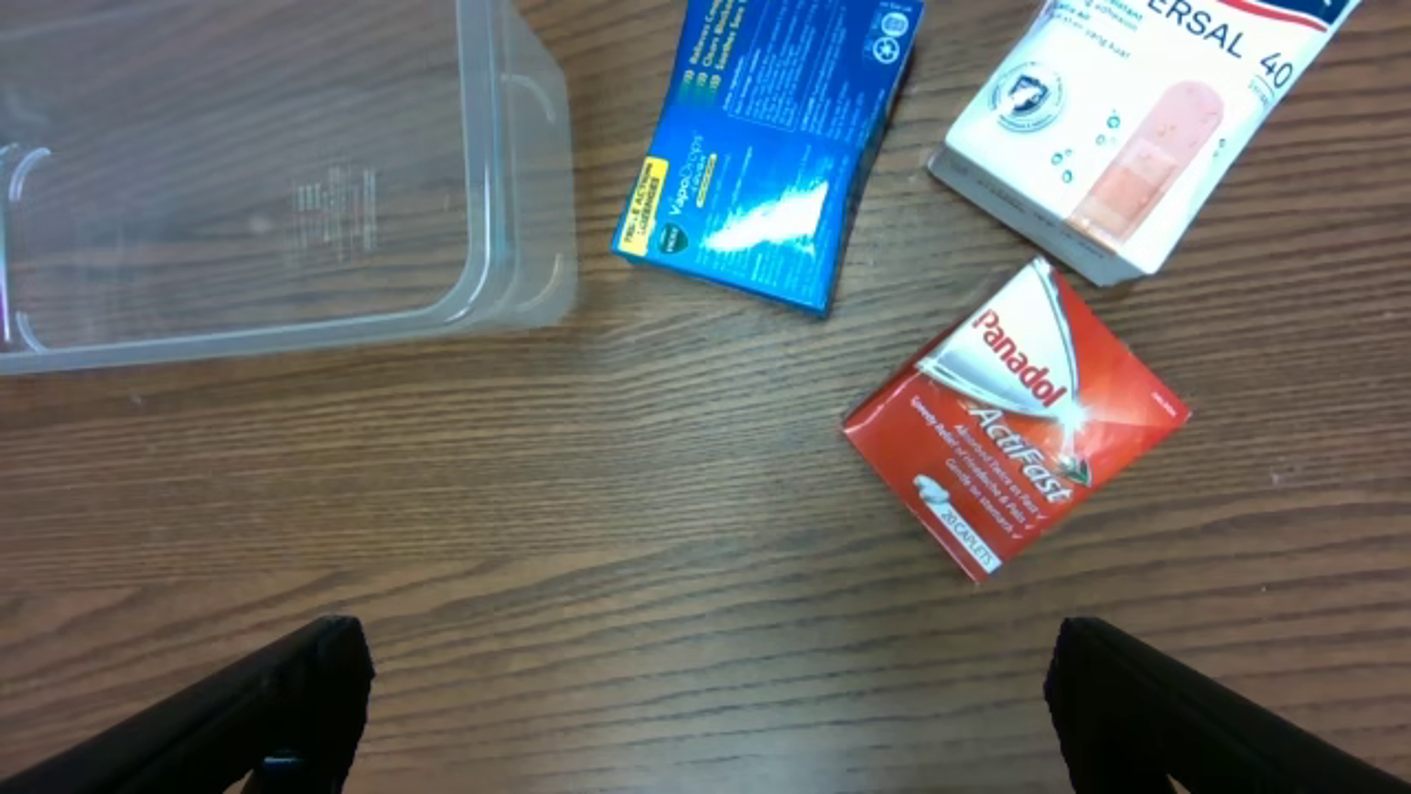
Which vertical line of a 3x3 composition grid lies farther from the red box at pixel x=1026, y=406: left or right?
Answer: left
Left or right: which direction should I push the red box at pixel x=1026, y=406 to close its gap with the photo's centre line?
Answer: left
